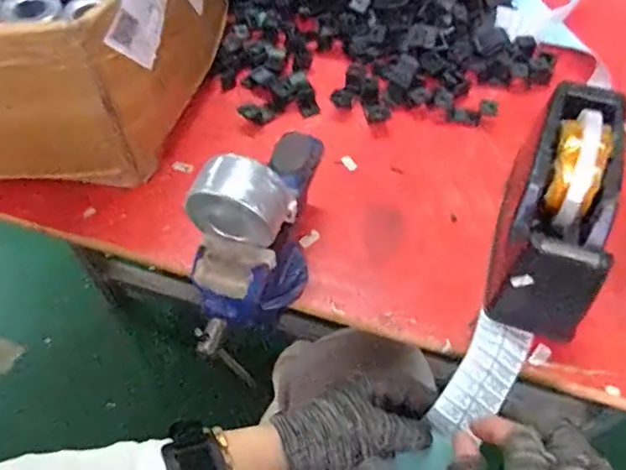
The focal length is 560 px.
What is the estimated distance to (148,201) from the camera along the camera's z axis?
0.53 meters

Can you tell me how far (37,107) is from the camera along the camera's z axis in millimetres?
456

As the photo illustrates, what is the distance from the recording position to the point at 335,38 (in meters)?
0.65

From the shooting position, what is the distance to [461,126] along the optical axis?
58.2cm

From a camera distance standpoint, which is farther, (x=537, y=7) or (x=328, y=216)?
(x=537, y=7)

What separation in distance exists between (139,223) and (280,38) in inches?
11.48

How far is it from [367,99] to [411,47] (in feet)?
0.27

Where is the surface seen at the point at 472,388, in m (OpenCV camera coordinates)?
(0.118, 0.114, 0.416)

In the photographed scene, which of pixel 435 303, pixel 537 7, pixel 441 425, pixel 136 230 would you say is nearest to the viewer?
pixel 441 425

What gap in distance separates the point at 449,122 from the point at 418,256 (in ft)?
0.55

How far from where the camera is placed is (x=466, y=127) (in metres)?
0.58

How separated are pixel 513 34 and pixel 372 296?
368 millimetres

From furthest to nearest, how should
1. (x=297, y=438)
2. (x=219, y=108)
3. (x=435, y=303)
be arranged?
1. (x=219, y=108)
2. (x=435, y=303)
3. (x=297, y=438)

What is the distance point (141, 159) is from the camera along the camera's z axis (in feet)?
1.70

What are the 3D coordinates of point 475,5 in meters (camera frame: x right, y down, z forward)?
(0.188, -0.266, 0.647)

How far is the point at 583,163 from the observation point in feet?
1.37

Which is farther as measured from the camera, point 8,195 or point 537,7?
point 537,7

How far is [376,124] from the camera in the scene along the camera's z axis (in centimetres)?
58.2

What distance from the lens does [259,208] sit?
364mm

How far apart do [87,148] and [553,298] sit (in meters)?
0.41

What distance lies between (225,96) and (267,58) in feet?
0.22

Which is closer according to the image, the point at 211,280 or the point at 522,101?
the point at 211,280
